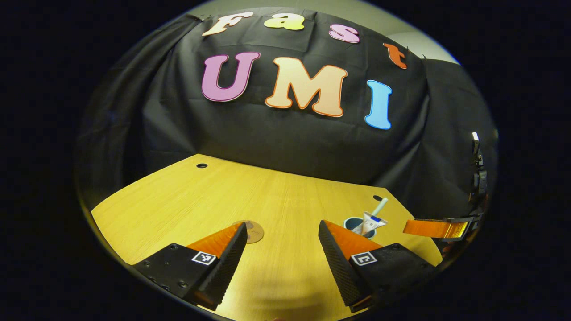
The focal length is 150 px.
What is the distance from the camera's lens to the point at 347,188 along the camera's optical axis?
0.65 m

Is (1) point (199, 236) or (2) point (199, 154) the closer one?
(1) point (199, 236)

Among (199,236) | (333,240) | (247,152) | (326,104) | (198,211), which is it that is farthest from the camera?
(247,152)

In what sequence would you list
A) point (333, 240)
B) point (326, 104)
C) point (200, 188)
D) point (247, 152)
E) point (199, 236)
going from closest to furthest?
point (333, 240), point (199, 236), point (200, 188), point (326, 104), point (247, 152)

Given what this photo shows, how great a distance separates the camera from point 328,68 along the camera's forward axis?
52.2 centimetres

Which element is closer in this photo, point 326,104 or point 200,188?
point 200,188

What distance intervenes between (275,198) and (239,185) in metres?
0.15

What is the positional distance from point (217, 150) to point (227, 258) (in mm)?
743

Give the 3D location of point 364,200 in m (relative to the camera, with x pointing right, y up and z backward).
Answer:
(0.347, -0.190, -0.540)

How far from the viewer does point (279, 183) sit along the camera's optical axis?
0.60 m

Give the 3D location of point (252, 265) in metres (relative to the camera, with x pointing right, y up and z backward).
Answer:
(-0.064, -0.227, -0.202)

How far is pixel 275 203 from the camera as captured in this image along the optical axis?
44.6 cm

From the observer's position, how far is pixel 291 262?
225 mm

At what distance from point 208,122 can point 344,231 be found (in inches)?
31.16

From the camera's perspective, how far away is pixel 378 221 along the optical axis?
171 mm

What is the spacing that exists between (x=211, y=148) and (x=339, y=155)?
2.236ft

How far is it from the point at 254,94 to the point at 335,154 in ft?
1.68

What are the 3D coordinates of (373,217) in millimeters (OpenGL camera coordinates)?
(141, -101, -182)

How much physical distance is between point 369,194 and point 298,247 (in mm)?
506

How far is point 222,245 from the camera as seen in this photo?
3.49 inches

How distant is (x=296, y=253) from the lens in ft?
0.82

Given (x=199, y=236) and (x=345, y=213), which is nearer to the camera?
(x=199, y=236)

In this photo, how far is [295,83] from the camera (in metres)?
0.56
